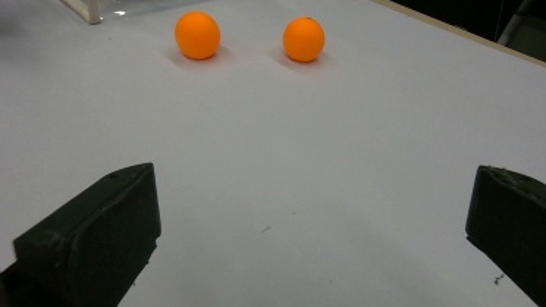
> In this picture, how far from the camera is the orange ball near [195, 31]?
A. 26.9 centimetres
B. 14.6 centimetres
A
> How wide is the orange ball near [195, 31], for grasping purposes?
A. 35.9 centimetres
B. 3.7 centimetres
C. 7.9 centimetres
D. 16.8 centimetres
B
